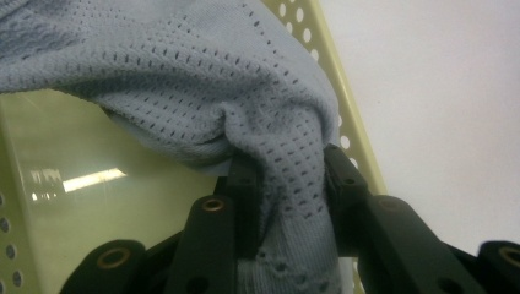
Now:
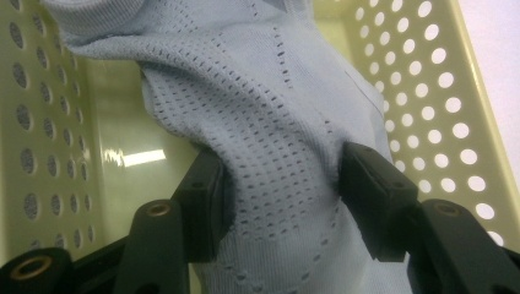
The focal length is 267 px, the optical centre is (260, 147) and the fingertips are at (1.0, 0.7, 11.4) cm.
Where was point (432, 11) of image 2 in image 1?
[304, 17]
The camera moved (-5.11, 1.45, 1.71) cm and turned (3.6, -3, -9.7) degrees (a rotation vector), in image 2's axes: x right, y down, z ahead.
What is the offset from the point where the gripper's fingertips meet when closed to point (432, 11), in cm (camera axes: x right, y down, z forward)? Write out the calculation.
In image 1: (304, 17)
Lens distortion: small
Without the rotation = (304, 17) rotated by (-3.6, 3, 9.7) degrees = (337, 46)
Shift in x = 337 - 432 = -95 px
Pixels from centre = 337 - 260 = 77 px
Depth = (focal length * move right - pixels from centre * move ahead) / shift = (267 * (-5.11) - 77 * 1.71) / (-95) = (-1364.37 - 131.67) / (-95) = -1496.04 / (-95) = 15.7 cm
Right of the camera = (x - centre x) * depth / focal length = (432 - 260) * 15.7 / 267 = 10.1 cm
Down from the camera = (y - centre y) * depth / focal length = (11 - 147) * 15.7 / 267 = -8.0 cm
Offset = (right, down, depth) - fingertips = (10.1, -8.0, 15.7) - (1.0, 0.7, 11.4) = (9.1, -8.7, 4.3) cm
Between the fingers? no
